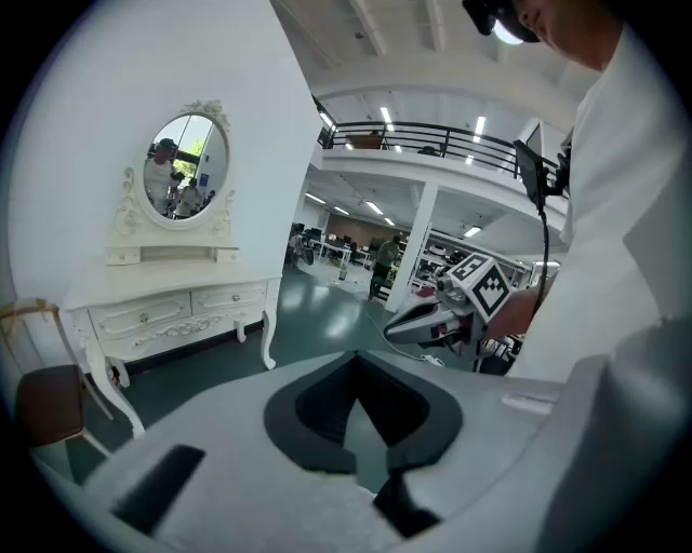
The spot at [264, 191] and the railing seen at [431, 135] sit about 351.3 cm from each other.
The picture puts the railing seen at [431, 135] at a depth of 247.8 cm.
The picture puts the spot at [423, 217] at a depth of 274.5 cm.
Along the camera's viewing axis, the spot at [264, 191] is 103.3 cm out.
